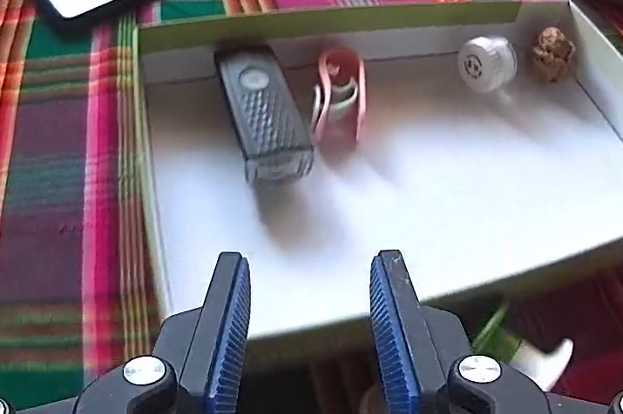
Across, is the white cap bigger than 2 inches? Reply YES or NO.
NO

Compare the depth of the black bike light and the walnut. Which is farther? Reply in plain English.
The farther one is the walnut.

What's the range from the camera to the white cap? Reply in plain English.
It's 9.9 inches away.

